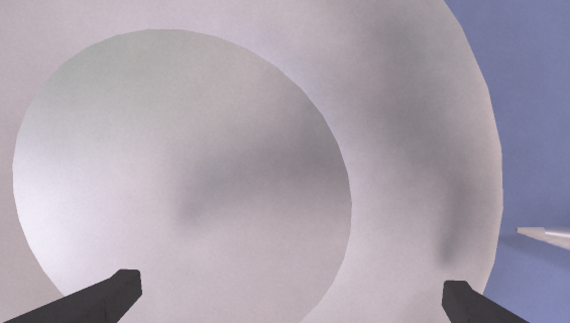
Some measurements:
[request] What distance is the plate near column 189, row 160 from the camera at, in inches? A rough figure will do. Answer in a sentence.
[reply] It's about 6 inches away.
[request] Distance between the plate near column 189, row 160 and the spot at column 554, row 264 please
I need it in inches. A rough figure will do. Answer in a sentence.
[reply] I'd say 6 inches.
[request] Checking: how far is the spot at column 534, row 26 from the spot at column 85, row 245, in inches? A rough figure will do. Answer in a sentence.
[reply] They're about 7 inches apart.
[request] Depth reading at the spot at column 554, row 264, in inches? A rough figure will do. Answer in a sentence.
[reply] The spot at column 554, row 264 sits about 5 inches away.
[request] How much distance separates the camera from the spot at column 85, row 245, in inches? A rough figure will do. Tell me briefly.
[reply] Roughly 6 inches from the viewpoint.
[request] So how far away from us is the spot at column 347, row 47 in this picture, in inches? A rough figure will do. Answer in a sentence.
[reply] It's about 5 inches away.
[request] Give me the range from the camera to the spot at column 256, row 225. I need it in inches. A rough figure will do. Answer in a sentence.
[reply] I'd estimate 6 inches.
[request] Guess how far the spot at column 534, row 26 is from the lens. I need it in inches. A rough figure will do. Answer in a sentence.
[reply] I'd estimate 5 inches.
